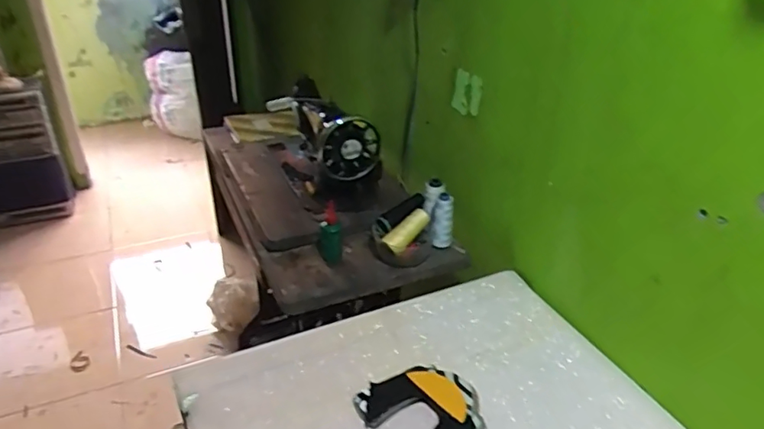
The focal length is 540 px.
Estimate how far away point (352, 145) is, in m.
1.10
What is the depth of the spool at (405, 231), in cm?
105.8
